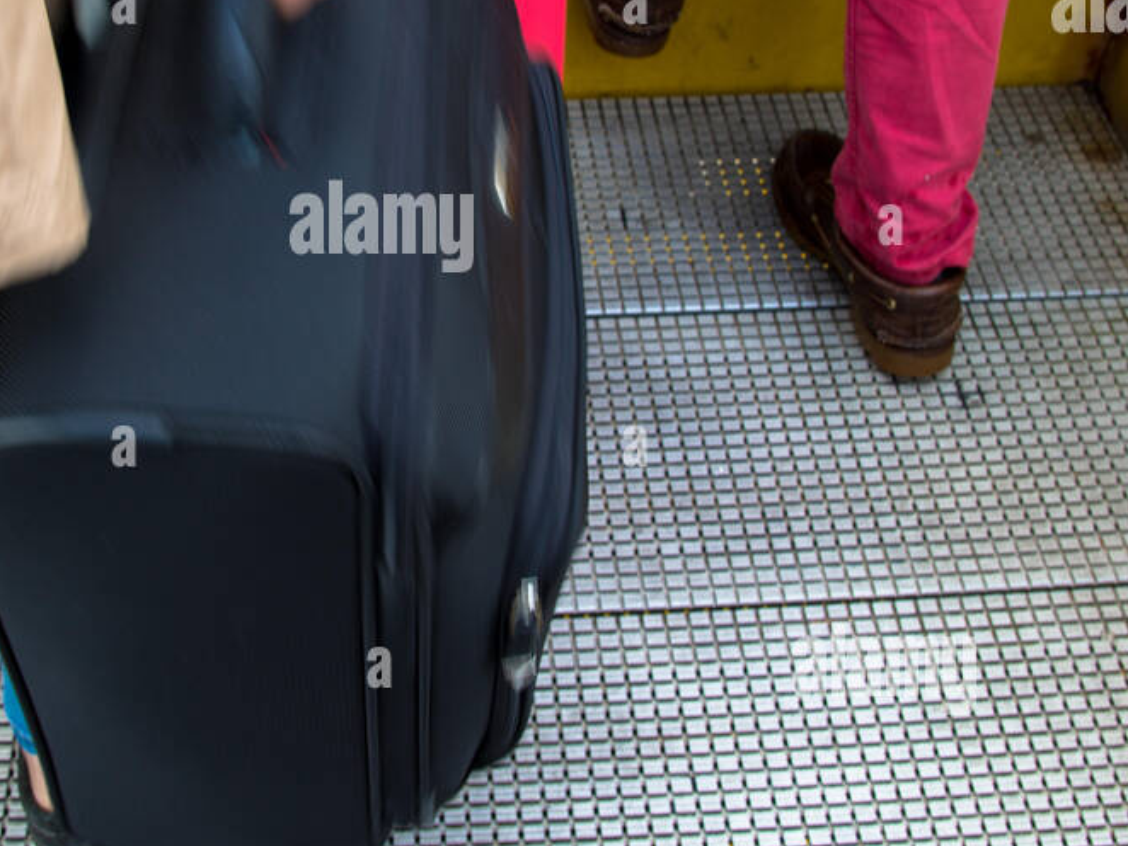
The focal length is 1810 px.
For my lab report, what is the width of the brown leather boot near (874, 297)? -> 3.5 inches
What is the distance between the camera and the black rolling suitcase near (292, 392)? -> 29.7 inches
